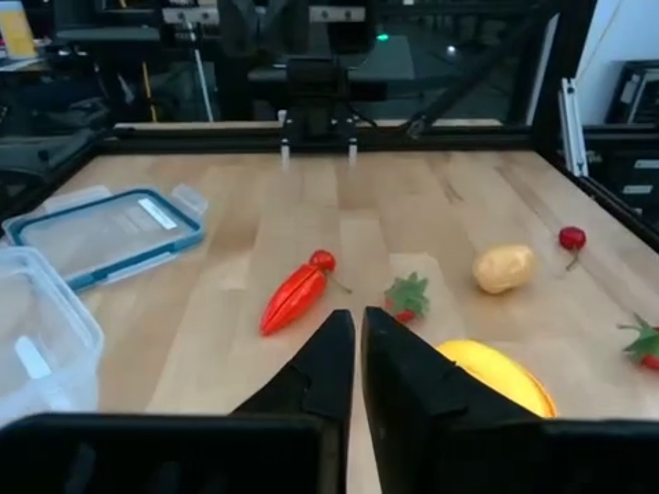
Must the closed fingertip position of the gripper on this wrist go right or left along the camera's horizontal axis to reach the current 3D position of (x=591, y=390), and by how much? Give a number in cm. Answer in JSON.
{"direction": "right", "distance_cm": 17.5}

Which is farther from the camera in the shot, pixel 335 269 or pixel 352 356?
pixel 335 269

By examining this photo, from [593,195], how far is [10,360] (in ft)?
2.202

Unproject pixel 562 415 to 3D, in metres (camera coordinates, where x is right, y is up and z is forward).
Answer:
(0.152, -0.110, 0.293)

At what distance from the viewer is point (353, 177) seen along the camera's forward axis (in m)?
0.638

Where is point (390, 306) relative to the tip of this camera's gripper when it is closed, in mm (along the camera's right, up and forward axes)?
(43, -29, 261)

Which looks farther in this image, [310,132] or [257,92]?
[257,92]

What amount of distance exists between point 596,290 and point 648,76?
3.578m

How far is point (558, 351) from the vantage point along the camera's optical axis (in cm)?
34.3

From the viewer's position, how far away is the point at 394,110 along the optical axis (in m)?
1.006

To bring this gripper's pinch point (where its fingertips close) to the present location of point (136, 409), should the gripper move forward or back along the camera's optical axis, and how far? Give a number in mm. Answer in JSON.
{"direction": "forward", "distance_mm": 183}

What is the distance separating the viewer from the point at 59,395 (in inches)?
9.42

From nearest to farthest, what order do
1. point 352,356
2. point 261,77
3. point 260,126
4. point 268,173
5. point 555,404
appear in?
1. point 352,356
2. point 555,404
3. point 268,173
4. point 260,126
5. point 261,77

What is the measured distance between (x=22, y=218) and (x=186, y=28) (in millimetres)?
298

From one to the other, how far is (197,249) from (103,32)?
32.52 inches

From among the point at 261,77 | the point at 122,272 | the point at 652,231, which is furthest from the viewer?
the point at 261,77

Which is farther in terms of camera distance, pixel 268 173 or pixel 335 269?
pixel 268 173

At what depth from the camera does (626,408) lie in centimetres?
29.9

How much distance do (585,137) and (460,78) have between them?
0.235 metres

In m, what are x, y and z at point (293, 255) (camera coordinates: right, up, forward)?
(-0.038, -0.009, 0.459)

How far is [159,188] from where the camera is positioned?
60.1 centimetres

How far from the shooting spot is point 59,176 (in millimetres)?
605

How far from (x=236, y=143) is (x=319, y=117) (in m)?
0.143

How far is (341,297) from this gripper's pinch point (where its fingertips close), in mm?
292

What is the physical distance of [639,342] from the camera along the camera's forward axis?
32.6 cm

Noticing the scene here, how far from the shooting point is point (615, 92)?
3.338 meters

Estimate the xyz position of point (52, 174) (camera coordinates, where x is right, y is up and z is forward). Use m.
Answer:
(-0.380, 0.099, 0.597)
